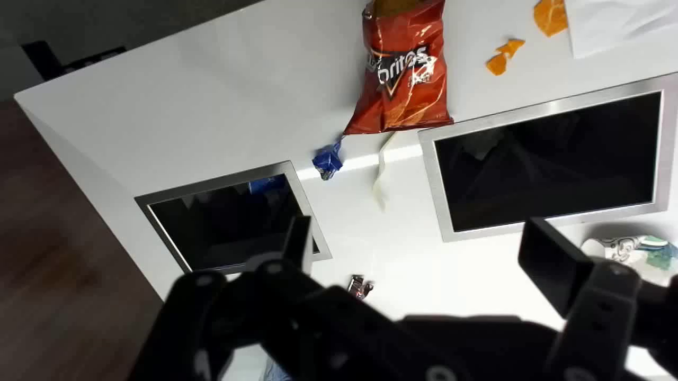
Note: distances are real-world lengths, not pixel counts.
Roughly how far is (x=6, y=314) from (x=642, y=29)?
2.797 feet

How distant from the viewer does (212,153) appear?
57.5cm

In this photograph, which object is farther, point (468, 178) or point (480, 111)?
point (468, 178)

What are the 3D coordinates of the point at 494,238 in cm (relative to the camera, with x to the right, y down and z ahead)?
(22.5, 6.8, 57.0)

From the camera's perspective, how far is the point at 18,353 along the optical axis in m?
0.539

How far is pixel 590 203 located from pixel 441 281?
0.241 metres

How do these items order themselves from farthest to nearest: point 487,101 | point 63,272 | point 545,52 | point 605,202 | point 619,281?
point 63,272 → point 605,202 → point 487,101 → point 545,52 → point 619,281

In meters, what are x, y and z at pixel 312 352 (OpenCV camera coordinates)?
(-0.007, 0.040, 0.097)

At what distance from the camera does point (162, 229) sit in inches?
26.81

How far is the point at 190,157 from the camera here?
23.08 inches

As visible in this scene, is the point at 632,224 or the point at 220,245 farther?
the point at 220,245

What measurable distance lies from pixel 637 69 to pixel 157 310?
85.2 cm

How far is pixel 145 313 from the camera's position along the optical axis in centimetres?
74.2

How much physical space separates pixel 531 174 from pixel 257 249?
0.441 metres

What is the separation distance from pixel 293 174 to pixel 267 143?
5.9 cm

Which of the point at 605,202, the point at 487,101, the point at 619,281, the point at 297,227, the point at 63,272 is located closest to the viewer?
the point at 619,281

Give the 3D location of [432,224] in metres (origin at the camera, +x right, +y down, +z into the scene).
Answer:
(0.134, 0.047, 0.574)

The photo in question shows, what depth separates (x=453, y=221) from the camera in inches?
22.31

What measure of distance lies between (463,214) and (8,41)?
1.964m

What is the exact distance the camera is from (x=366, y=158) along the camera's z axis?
1.757 ft

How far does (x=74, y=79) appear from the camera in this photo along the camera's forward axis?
0.552 m

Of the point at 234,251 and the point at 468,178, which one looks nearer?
the point at 468,178

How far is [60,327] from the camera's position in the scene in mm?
596
